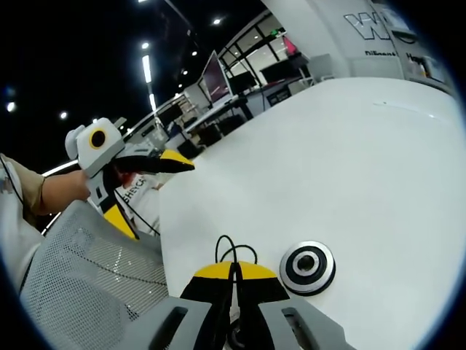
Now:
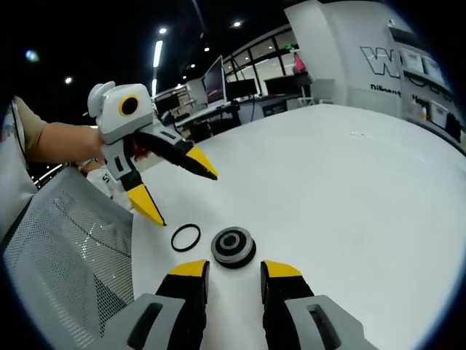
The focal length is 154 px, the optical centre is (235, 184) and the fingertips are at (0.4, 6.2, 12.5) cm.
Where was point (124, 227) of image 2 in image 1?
[154, 254]
